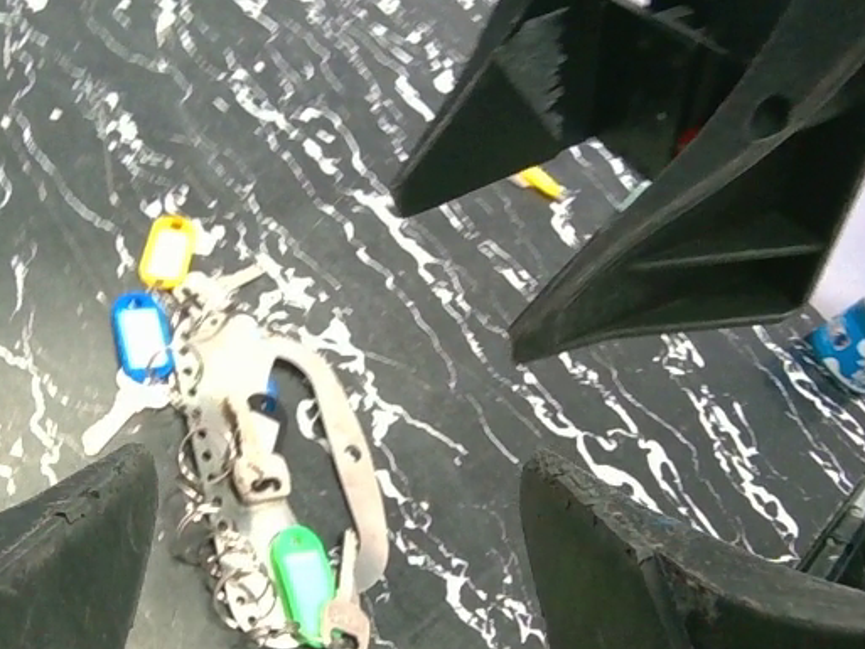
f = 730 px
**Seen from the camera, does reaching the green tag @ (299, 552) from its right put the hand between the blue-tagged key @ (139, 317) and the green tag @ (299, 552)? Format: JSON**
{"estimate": "no"}

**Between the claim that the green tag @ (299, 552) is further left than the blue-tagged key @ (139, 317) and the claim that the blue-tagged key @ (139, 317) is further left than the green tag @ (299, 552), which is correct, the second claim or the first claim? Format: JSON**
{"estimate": "the second claim"}

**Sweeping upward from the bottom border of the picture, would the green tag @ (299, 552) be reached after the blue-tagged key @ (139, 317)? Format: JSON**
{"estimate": "no"}

